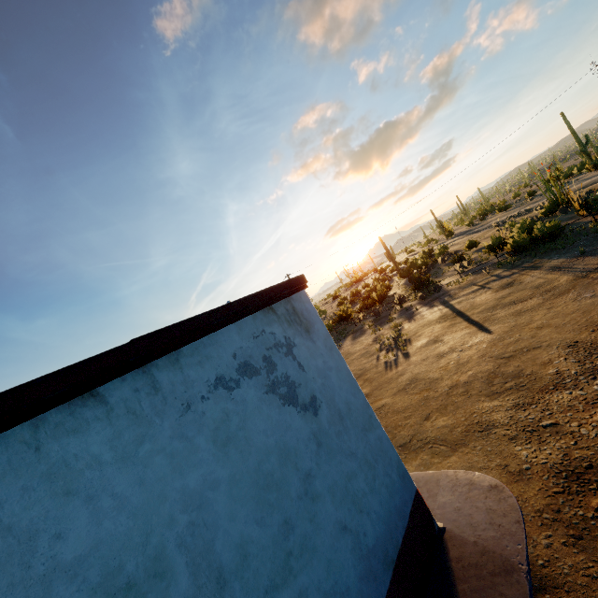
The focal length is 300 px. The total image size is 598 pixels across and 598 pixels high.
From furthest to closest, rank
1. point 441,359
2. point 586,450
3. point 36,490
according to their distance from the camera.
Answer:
point 441,359 > point 586,450 > point 36,490

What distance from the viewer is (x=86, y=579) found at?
2.11 metres

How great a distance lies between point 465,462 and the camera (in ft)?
20.8

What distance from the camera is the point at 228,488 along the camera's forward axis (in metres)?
3.04

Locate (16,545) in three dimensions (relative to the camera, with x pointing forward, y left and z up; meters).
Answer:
(1.96, 1.85, -1.62)

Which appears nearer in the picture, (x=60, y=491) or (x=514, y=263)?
(x=60, y=491)

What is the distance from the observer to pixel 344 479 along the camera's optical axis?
13.7 feet

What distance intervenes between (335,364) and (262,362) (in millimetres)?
1593

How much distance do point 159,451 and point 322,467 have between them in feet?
7.21

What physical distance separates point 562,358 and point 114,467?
9994 millimetres

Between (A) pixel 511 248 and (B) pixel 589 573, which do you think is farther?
(A) pixel 511 248

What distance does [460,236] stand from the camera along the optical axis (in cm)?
6425

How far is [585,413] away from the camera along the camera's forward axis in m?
5.89

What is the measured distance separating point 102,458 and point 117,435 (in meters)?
0.19

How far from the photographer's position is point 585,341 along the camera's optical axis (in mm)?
8023

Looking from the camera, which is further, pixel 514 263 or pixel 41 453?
pixel 514 263

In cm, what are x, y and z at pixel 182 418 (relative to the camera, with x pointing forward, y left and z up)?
(302, 117, -120)

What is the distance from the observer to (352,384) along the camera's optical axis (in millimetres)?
5211

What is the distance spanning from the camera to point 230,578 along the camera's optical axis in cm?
272

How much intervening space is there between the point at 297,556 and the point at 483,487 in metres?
4.16

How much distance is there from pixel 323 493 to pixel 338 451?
0.62 metres

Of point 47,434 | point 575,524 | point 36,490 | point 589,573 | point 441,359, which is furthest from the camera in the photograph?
point 441,359

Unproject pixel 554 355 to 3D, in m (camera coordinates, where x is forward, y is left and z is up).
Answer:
(8.15, -6.96, -1.54)
